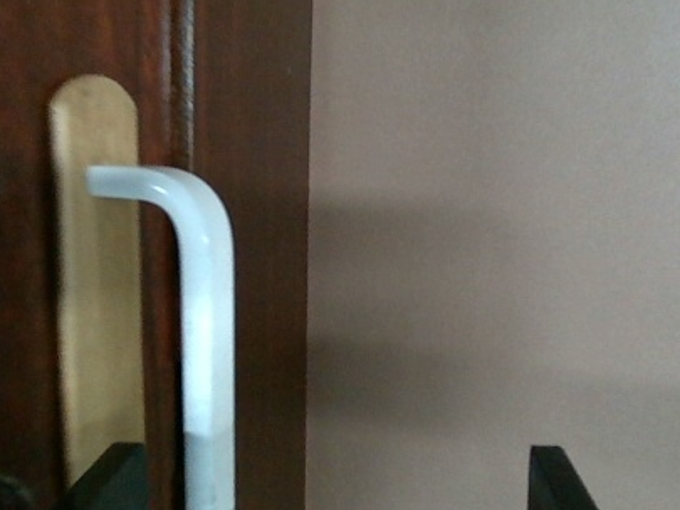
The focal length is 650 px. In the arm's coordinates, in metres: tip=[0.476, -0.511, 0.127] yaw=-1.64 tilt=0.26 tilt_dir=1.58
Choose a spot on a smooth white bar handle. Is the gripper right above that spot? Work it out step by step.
Smooth white bar handle: pixel (195, 210)
Where the gripper would land: (431, 338)
Offset right in the image ≈ -0.025 m
Offset up in the image ≈ 0.069 m
Image right, in the arm's axes = (cos(yaw), sin(yaw)) = (cos(-1.64), sin(-1.64)) = (-0.069, -0.998)
Image up, in the arm's axes = (-sin(yaw), cos(yaw)) = (0.998, -0.069)
Move = offset right · image right + offset up · image up = -0.025 · (-0.069, -0.998) + 0.069 · (0.998, -0.069) = (0.071, 0.020) m
Target = tip + move = (0.476, -0.511) + (0.071, 0.020) = (0.547, -0.491) m
Length of the move = √(0.071² + 0.020²) = 0.074 m
Lined up (within 0.02 m)? 0.074 ≥ 0.02, so no
